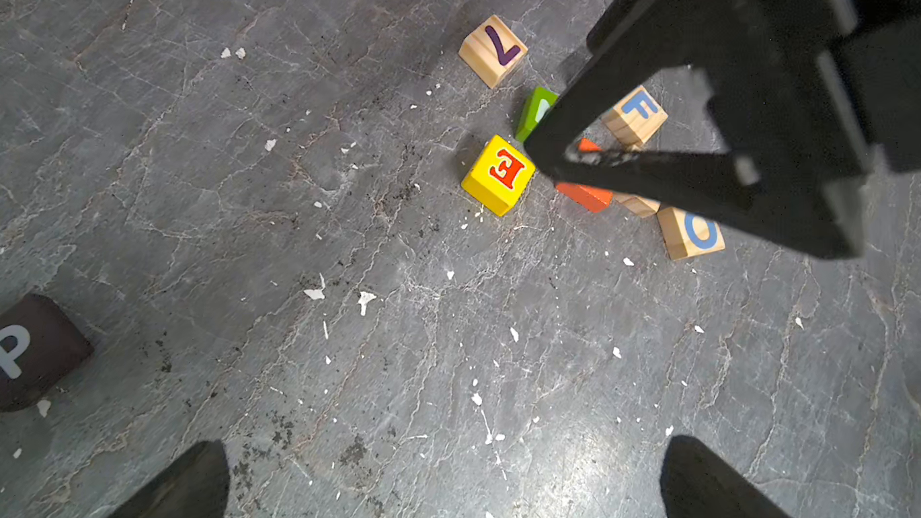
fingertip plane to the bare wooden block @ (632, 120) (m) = 0.215
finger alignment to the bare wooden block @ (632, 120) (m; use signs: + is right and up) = [0.117, 0.010]
